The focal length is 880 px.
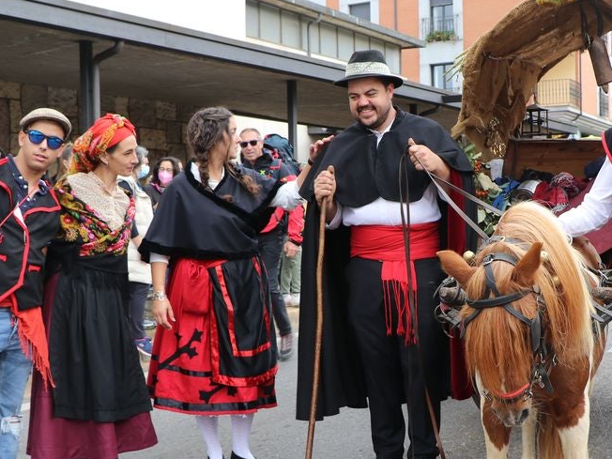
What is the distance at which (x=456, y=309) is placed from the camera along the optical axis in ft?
10.3

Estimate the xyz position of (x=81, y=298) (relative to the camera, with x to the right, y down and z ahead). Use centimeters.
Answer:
(-108, 34, 443)

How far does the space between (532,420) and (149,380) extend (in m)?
1.99

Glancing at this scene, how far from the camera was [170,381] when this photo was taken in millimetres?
4622

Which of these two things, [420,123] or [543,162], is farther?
[543,162]

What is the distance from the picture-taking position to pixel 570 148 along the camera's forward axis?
5.49 meters

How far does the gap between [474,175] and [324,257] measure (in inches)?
38.3

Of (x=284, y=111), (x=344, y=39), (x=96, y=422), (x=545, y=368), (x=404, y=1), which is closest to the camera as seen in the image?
(x=545, y=368)

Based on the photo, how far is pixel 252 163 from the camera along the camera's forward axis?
20.9ft

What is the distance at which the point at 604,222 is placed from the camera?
4001 mm

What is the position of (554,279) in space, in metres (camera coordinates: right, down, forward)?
(0.87, 0.17, 3.04)

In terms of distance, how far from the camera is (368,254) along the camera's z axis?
4.55 m

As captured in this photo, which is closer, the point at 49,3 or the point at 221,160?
the point at 221,160

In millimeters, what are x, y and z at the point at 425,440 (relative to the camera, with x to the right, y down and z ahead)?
(615, 1090, 4478)

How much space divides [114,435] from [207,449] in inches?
20.7

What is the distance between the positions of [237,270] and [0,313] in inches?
45.8

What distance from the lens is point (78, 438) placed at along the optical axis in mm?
4406

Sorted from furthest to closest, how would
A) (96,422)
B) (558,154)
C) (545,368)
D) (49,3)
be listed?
(49,3) > (558,154) > (96,422) > (545,368)

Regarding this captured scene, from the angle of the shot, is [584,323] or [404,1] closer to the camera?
[584,323]

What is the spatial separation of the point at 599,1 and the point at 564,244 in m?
2.70

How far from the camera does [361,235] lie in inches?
181

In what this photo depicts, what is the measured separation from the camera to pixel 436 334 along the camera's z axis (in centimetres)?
447

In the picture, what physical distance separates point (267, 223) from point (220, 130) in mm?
567
